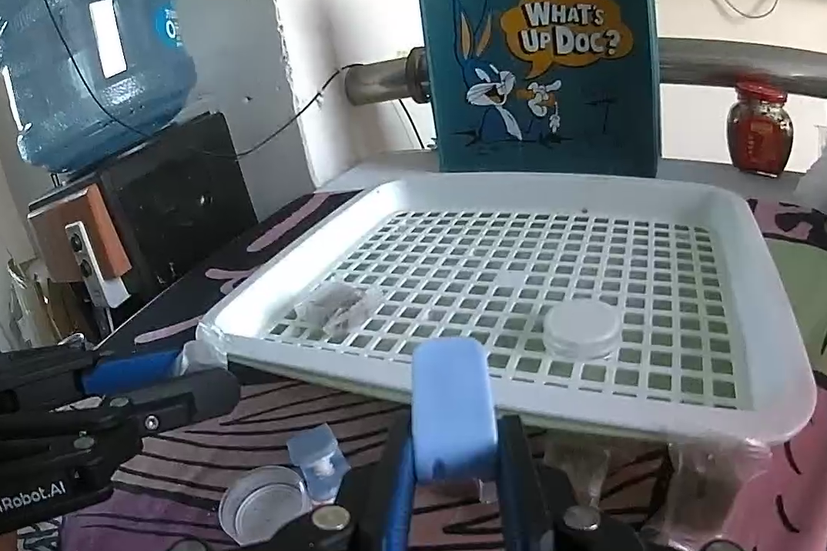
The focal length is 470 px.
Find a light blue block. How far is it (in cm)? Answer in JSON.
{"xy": [451, 391], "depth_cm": 11.6}
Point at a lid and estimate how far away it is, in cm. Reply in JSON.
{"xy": [579, 328], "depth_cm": 22.3}
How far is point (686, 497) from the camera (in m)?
0.14
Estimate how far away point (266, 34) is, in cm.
49.5
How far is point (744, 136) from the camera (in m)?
0.43
